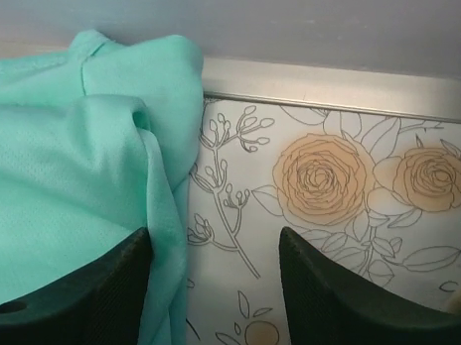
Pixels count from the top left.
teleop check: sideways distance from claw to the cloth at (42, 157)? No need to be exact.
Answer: left: 7 centimeters
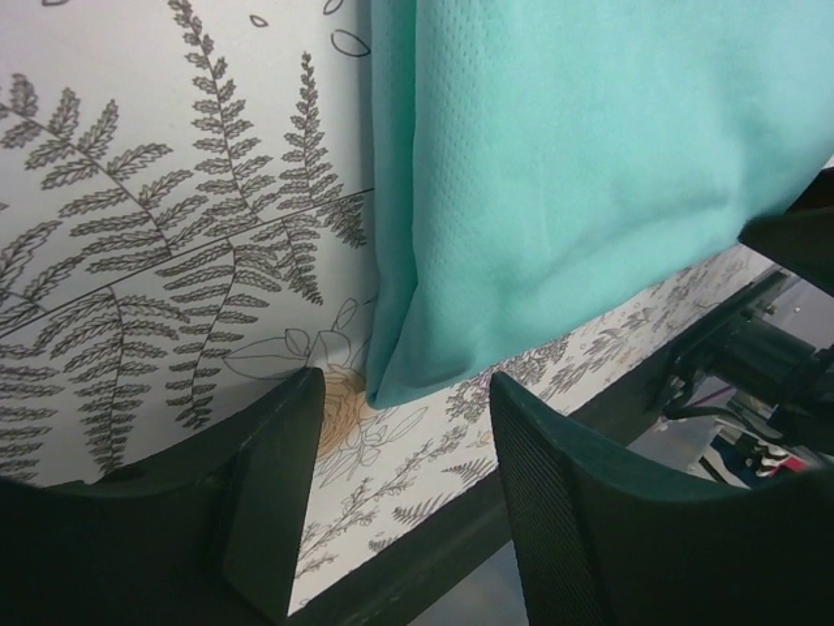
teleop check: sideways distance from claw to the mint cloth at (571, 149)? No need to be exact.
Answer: right: 5 centimeters
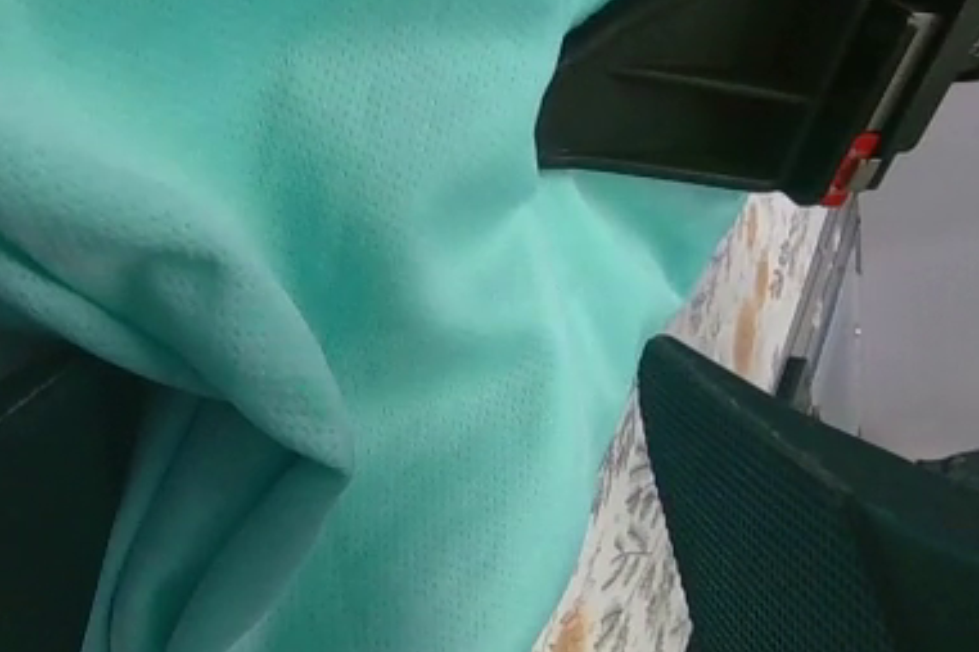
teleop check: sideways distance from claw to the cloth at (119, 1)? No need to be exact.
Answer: left: 3 centimeters
